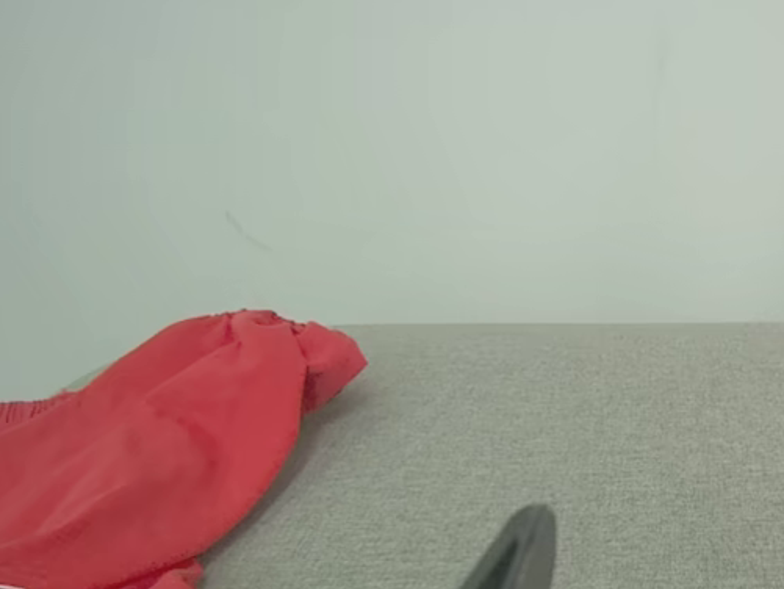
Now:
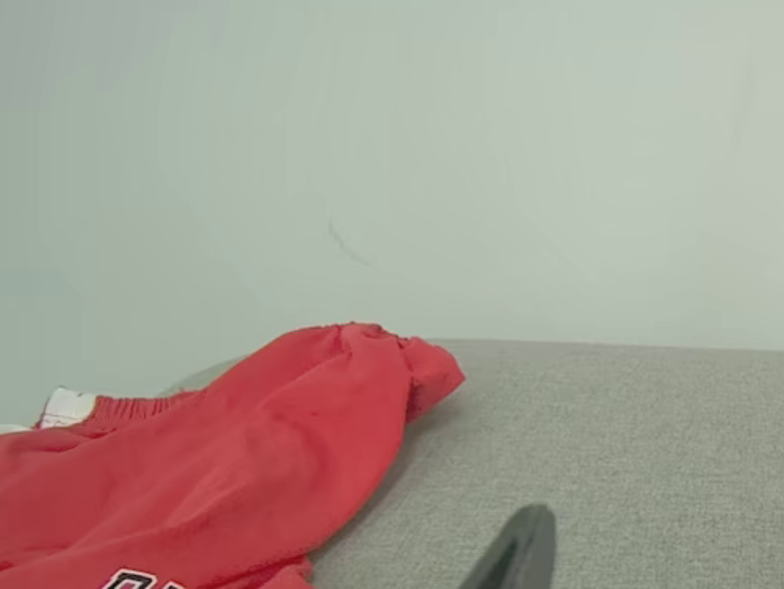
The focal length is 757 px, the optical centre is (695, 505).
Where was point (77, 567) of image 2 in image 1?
out of view
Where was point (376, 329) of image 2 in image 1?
[269, 316]
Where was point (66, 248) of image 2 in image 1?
out of view
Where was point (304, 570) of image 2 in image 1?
[191, 575]
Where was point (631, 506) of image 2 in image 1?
[546, 488]
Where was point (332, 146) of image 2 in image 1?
[225, 126]
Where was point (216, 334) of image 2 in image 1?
[115, 331]
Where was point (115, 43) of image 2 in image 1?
out of view
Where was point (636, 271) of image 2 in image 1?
[555, 248]
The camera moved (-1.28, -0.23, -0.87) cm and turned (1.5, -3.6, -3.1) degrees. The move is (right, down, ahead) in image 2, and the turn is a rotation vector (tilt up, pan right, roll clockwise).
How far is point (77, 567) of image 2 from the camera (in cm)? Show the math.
Match in image 1: out of view, so can't triangulate
Depth by eye ≈ 22.0 cm
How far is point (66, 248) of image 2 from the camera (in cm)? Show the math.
Match in image 1: out of view, so can't triangulate
Depth by eye ≈ 60.7 cm
